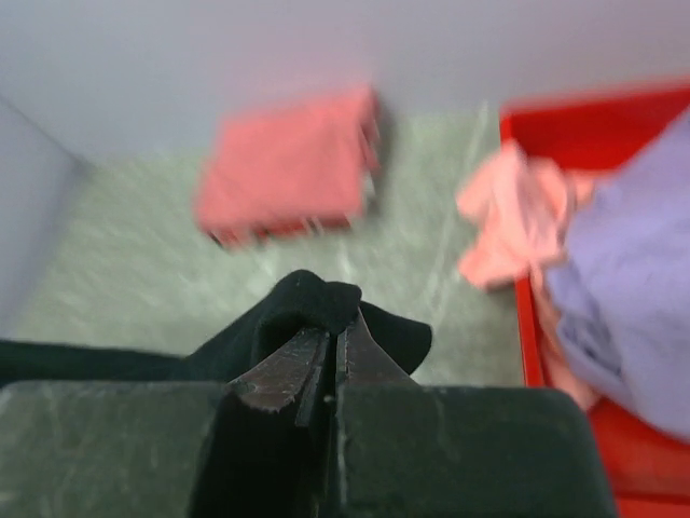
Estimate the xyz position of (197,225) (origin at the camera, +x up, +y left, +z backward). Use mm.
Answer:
(47, 230, -623)

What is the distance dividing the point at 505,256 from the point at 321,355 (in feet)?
1.222

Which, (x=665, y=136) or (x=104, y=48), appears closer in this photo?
(x=665, y=136)

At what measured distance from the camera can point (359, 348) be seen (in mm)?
98

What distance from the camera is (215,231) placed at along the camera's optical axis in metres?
0.624

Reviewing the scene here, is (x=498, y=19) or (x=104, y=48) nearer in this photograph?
(x=498, y=19)

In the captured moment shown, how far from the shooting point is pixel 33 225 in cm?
80.1

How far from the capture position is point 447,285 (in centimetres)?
52.1

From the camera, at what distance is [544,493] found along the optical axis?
0.029 meters

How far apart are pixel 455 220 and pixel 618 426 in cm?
28.9

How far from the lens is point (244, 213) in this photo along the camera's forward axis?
595mm

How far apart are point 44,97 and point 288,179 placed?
496 mm

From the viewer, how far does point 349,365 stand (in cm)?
8.7

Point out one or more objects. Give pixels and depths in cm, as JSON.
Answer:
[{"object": "lavender t-shirt", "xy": [631, 281], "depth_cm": 37.0}]

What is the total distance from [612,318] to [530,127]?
0.880 feet

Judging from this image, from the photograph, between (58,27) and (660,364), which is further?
(58,27)

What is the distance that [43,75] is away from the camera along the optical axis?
683mm

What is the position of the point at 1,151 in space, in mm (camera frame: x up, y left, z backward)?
(190, 637, -758)
